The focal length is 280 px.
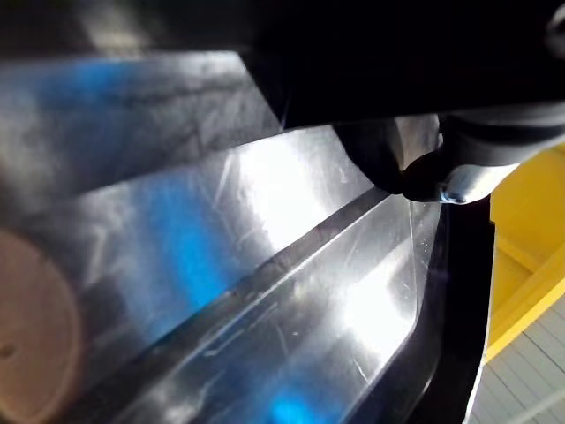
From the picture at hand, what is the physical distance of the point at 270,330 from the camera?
10.1 centimetres

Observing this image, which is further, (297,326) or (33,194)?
(297,326)

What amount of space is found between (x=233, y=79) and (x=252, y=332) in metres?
0.08

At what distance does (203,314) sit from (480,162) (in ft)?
0.29

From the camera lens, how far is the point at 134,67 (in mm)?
68

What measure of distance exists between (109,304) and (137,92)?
2.11 inches

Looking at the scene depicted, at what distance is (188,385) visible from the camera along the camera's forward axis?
0.264 feet

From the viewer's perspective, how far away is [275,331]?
103 mm

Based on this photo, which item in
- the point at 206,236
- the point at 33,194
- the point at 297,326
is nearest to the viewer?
the point at 33,194

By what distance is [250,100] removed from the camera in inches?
3.35

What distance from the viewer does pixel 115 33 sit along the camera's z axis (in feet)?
0.21

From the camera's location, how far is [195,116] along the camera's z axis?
79 millimetres

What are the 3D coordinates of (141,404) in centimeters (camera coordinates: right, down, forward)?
(-3.9, 4.6, 7.2)

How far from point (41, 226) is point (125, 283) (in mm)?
22

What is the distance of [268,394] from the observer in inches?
4.13

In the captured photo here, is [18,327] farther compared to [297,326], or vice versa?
[297,326]

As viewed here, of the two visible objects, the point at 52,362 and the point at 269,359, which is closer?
the point at 52,362

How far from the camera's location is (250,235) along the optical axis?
3.68 inches

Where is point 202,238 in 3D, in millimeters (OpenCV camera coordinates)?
(-26, 3, 81)

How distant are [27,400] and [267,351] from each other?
0.07m

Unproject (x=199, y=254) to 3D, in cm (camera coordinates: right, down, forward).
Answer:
(-2.7, 0.8, 8.2)

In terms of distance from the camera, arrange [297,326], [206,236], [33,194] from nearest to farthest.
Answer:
[33,194] < [206,236] < [297,326]
